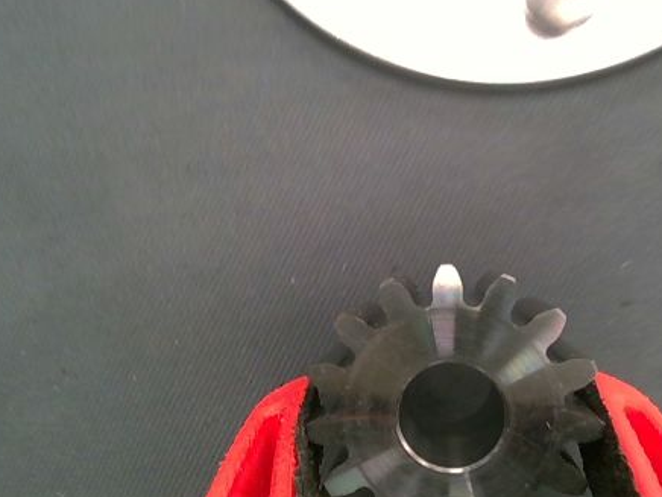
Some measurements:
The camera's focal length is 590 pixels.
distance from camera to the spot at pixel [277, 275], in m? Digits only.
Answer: 0.129
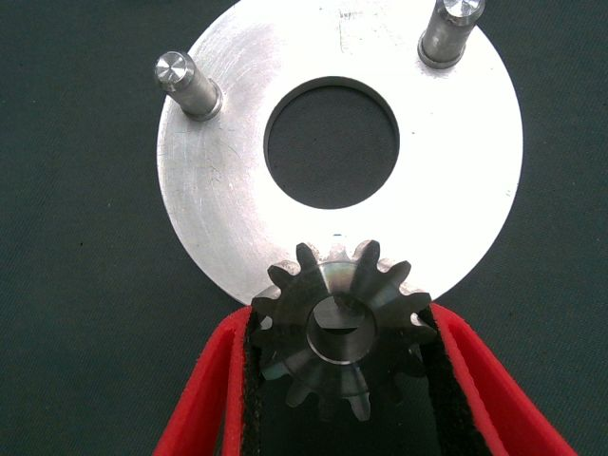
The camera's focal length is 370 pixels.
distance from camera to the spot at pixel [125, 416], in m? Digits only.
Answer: 0.145
